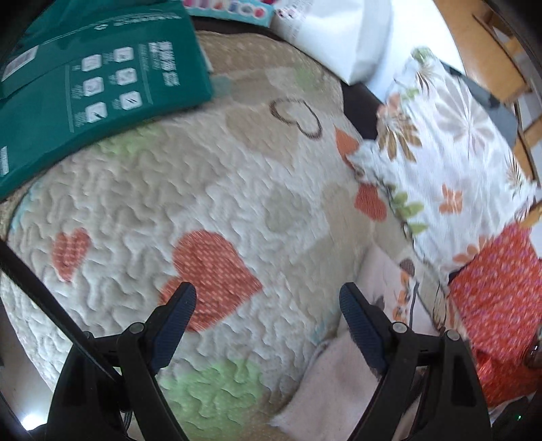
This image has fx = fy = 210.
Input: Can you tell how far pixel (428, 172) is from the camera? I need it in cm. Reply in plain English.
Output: Pixel (428, 172) sits 31.5cm from the camera.
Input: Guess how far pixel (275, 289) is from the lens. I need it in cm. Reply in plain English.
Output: From where the picture was taken, pixel (275, 289) is about 19.7cm away.
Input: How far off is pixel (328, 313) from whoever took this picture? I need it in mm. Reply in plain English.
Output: Pixel (328, 313) sits 223mm from the camera.
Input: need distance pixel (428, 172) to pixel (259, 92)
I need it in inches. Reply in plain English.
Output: The distance from pixel (428, 172) to pixel (259, 92) is 14.0in.
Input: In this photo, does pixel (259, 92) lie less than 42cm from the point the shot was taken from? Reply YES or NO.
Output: YES
